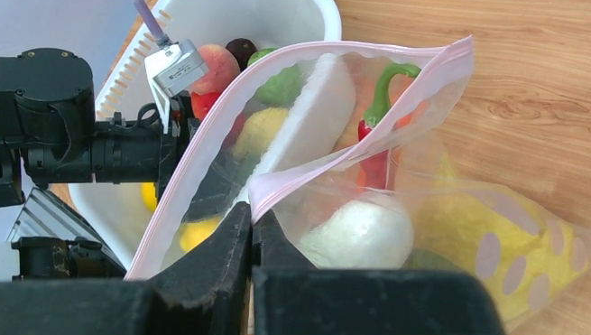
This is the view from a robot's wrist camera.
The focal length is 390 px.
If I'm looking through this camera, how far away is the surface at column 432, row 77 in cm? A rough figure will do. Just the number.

15

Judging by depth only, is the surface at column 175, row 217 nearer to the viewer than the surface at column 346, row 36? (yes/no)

Yes

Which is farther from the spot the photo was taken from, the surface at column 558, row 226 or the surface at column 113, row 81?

surface at column 113, row 81

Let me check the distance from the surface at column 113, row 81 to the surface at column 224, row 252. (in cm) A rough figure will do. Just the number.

46

